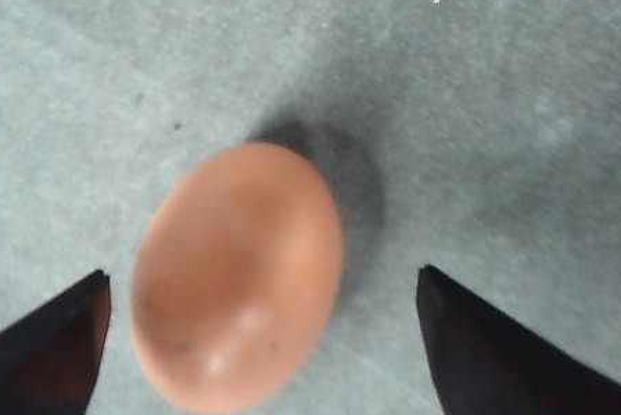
Question: Give the sideways, vertical and forward/back distances from the fingertips to the egg located at x=239, y=265.
Answer: 0.2 in left, 0.3 in up and 0.2 in back

